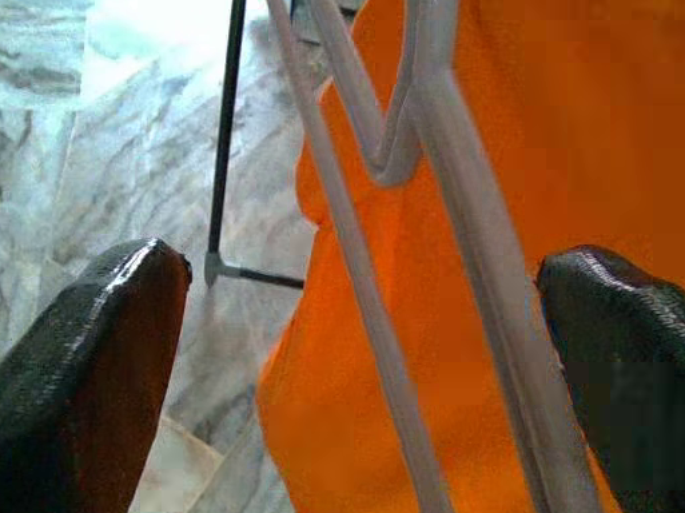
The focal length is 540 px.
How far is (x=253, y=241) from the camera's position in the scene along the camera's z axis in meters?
0.948

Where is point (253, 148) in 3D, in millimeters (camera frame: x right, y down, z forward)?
(-174, -208, 1056)

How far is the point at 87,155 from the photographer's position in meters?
0.977

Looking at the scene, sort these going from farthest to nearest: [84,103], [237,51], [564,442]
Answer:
[84,103]
[237,51]
[564,442]

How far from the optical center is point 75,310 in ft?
0.227

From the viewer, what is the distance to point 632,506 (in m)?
0.072

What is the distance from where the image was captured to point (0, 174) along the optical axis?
92.4cm

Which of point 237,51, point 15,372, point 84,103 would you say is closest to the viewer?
point 15,372

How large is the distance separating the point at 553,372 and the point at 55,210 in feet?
3.189

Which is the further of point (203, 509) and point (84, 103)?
point (84, 103)

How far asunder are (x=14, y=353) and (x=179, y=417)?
2.526 ft

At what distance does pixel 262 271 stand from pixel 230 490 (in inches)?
13.46

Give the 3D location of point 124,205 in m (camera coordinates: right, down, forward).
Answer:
(-0.374, -0.088, 0.939)

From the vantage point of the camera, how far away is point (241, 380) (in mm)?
821

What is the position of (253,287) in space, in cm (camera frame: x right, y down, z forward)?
(-14.8, 5.2, 90.2)

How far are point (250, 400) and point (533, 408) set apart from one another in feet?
2.504

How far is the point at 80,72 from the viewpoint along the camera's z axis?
42.31 inches

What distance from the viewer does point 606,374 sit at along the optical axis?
3.01 inches

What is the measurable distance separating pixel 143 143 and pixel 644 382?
41.53 inches

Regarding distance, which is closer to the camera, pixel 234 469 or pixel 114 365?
pixel 114 365

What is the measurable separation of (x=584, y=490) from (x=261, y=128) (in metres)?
1.064

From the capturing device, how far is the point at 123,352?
71 mm

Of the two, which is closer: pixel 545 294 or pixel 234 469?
pixel 545 294
